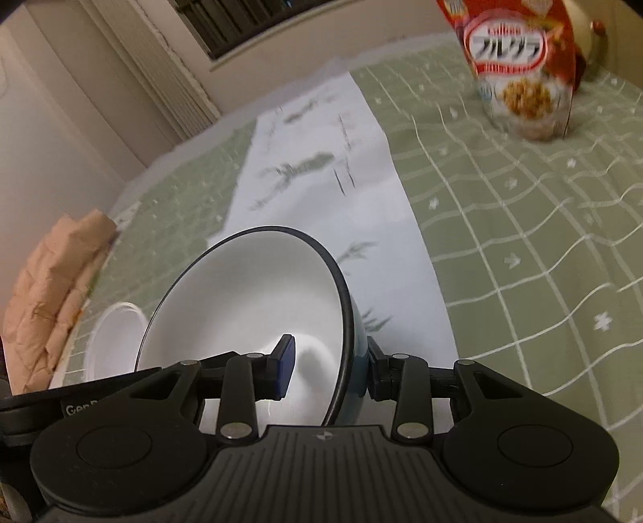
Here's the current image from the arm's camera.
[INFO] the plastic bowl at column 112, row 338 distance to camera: 30.5 cm.
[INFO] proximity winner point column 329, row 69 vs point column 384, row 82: Point column 384, row 82.
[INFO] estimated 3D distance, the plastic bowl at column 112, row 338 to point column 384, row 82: 70.6 cm.
